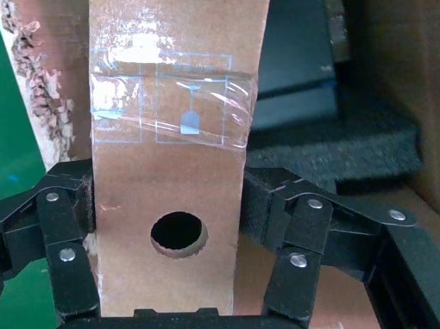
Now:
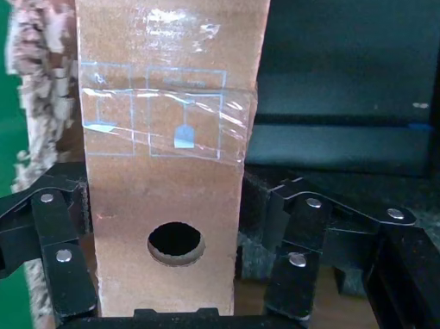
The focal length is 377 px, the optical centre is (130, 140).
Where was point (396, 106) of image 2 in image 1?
[310, 73]
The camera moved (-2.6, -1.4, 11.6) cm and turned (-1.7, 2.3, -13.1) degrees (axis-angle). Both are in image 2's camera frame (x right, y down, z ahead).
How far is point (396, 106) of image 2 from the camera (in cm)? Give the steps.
In image 1: (310, 73)
Lens distortion: small
With the camera's turn undone = (310, 73) rotated by (1.7, -2.3, 13.1) degrees = (304, 103)
Parallax in x = 304 - 396 = -92 px
Pixels from centre = 304 - 130 = 174 px
Depth = (focal length × move right - pixels from centre × move ahead) / parallax = (377 × (-2.6) - 174 × 11.6) / (-92) = (-980.2 - 2018.4) / (-92) = -2998.6 / (-92) = 32.6 cm
